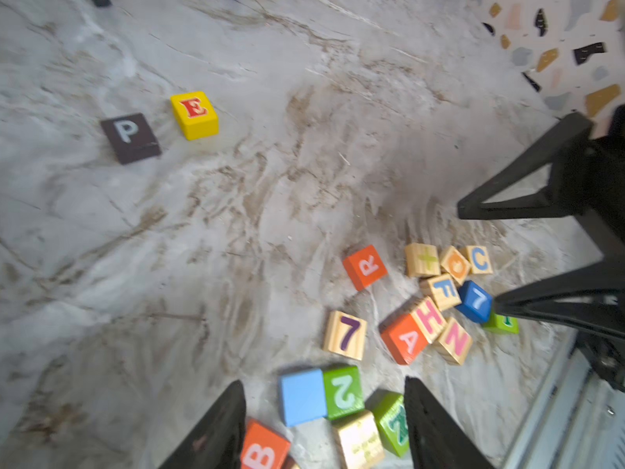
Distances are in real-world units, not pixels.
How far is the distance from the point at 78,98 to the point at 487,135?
488 mm

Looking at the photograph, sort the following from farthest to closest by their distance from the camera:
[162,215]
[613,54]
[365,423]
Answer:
[613,54] > [162,215] > [365,423]

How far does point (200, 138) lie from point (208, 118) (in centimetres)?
2.1

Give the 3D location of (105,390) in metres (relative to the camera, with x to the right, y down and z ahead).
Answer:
(-0.126, 0.090, 0.167)

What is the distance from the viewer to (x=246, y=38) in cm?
30.9

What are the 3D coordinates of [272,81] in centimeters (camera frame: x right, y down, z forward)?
(-4.2, -15.6, 29.9)

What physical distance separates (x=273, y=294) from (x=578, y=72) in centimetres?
70.3

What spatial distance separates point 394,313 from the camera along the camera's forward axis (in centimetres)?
24.3

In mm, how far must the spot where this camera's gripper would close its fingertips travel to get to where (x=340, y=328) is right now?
117

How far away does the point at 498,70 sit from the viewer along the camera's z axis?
0.479 m

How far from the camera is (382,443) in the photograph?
193 mm

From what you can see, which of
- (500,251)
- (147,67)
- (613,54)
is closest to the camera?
(147,67)

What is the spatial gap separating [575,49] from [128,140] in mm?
745

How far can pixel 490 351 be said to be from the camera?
10.22 inches

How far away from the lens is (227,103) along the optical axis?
10.60 inches

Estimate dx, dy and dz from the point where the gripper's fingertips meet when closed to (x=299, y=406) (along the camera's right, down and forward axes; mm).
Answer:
(-15, 58, 86)

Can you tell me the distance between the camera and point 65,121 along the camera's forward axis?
21.8 centimetres

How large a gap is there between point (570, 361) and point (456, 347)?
0.611 ft

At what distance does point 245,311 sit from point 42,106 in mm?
211

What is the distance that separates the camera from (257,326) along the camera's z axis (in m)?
0.204

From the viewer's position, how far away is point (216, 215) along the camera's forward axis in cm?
22.6

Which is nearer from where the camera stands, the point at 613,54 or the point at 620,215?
the point at 620,215

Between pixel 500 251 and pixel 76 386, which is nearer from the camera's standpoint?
pixel 76 386

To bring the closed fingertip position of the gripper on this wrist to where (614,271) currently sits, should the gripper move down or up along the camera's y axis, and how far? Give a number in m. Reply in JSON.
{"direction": "up", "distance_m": 0.039}

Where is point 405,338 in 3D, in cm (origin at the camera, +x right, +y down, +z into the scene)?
(8.1, 8.5, 22.0)

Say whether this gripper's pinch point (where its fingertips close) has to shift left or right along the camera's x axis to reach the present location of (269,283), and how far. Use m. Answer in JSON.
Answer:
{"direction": "left", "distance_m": 0.041}
